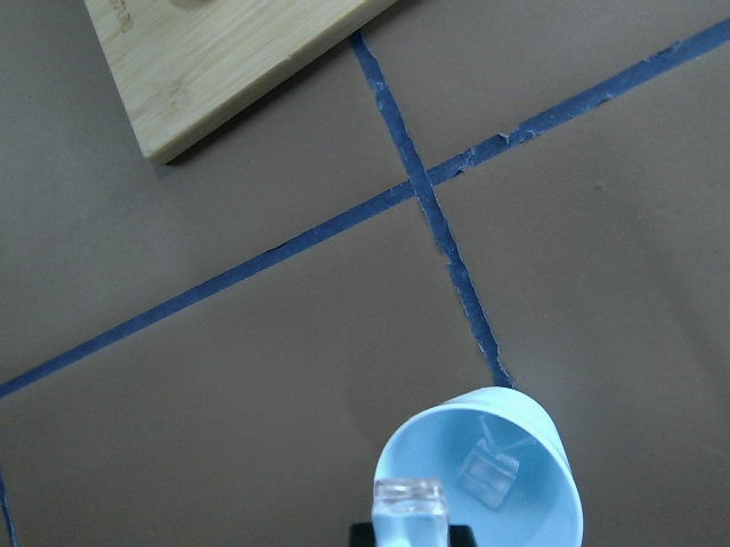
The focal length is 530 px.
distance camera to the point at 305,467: 314 millimetres
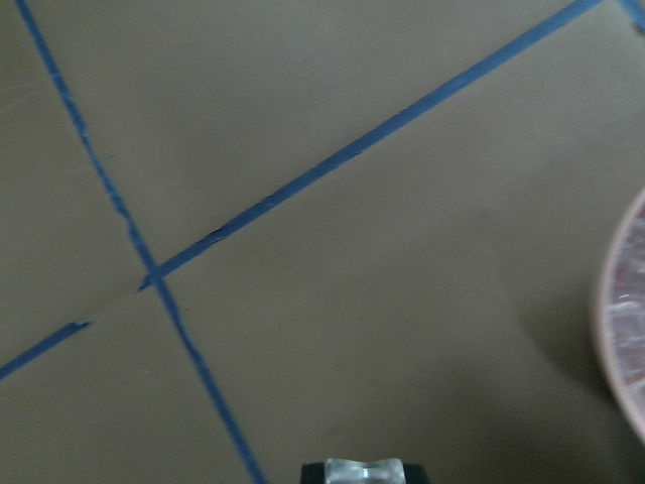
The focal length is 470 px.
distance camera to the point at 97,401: 399 millimetres
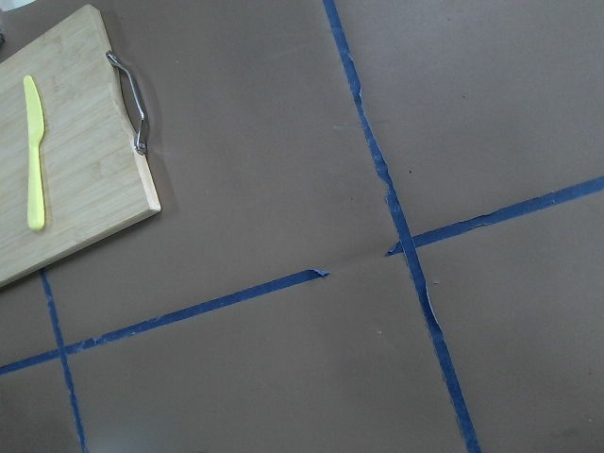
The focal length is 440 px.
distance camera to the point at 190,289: 434 millimetres
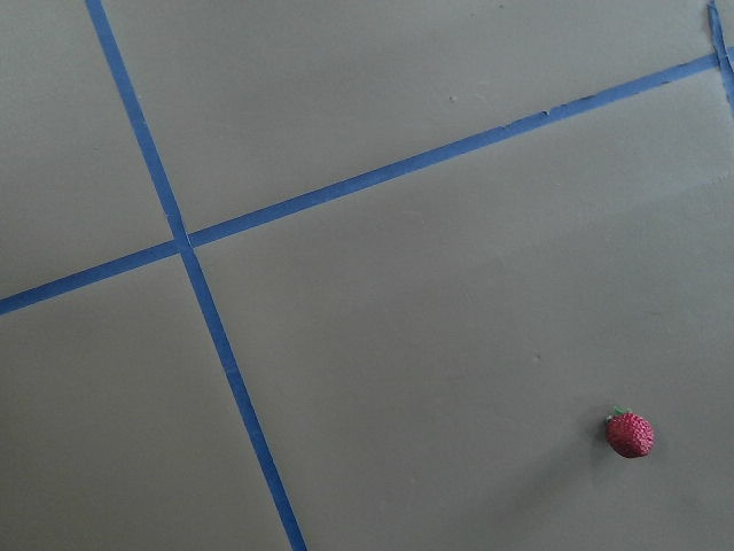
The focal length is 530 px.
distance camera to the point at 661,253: 381 millimetres
